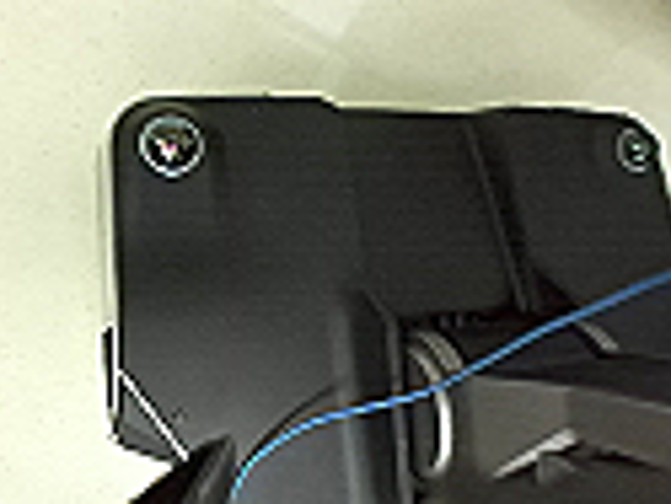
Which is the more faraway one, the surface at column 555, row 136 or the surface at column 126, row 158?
The surface at column 555, row 136.
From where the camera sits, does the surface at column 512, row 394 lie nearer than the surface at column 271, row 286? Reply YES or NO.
YES.
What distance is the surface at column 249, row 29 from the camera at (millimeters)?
776 mm.
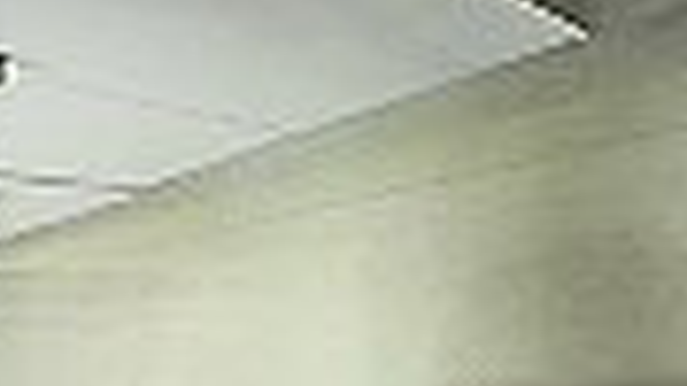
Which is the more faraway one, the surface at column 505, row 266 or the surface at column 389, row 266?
The surface at column 389, row 266.
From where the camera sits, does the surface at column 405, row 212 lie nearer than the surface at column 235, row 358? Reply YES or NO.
YES.
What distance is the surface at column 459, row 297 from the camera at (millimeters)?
921 mm.
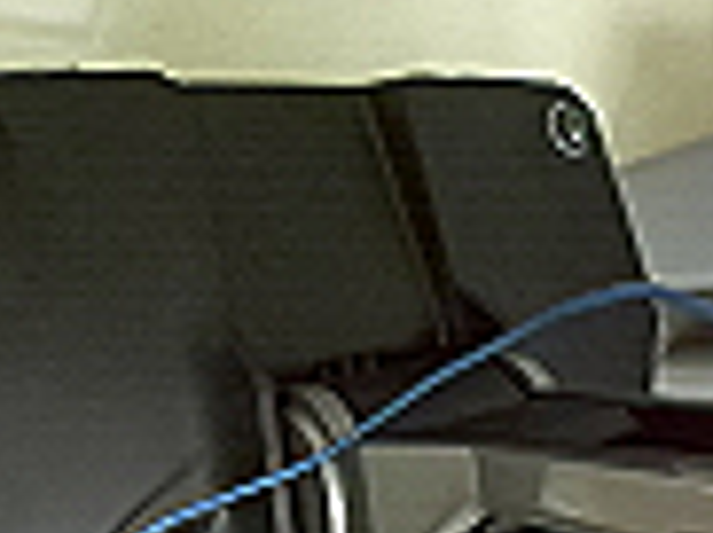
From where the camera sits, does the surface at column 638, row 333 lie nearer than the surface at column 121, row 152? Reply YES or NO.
NO.
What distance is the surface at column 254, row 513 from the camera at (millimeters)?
435 mm.
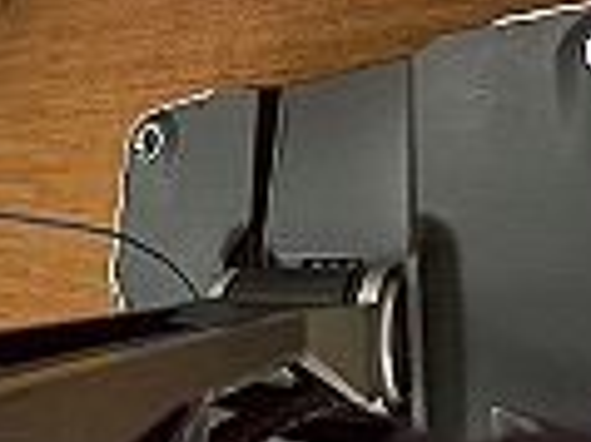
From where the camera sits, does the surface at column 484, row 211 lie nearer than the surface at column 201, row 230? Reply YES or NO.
YES.
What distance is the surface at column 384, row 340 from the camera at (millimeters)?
350 mm.
